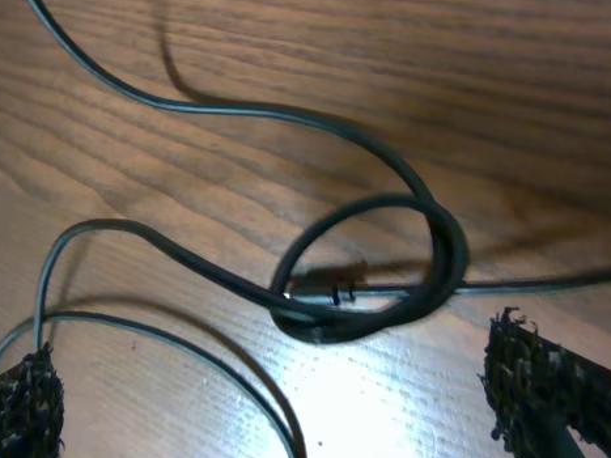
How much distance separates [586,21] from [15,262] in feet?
0.92

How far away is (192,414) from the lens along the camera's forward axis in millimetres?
189

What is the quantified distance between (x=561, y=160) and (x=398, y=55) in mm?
64

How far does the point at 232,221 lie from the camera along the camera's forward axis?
0.590 feet

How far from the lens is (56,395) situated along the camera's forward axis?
9.1cm

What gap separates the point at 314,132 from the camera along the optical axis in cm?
16.7

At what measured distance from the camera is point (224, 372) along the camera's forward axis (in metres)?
0.18

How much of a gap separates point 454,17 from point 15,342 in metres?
0.27

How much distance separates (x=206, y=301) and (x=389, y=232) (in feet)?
0.28

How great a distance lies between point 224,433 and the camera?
0.18 metres

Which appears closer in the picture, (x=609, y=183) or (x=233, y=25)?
(x=609, y=183)

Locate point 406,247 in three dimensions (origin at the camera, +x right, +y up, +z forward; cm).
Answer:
(3.6, -0.7, 15.7)

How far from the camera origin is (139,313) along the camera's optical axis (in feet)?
0.65

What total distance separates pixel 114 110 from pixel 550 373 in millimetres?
200

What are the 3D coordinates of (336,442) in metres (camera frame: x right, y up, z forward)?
(0.012, -0.083, 0.168)

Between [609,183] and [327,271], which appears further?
[327,271]

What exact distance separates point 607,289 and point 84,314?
21.8cm

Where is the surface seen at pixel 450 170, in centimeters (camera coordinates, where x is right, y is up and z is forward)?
(4.9, 2.0, 15.2)

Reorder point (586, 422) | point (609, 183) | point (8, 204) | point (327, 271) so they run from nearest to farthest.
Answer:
1. point (586, 422)
2. point (609, 183)
3. point (327, 271)
4. point (8, 204)

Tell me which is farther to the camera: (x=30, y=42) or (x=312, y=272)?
(x=30, y=42)

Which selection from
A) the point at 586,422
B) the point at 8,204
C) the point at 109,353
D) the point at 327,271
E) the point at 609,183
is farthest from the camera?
the point at 8,204

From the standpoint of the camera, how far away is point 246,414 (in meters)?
0.18

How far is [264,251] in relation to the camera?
0.17 m
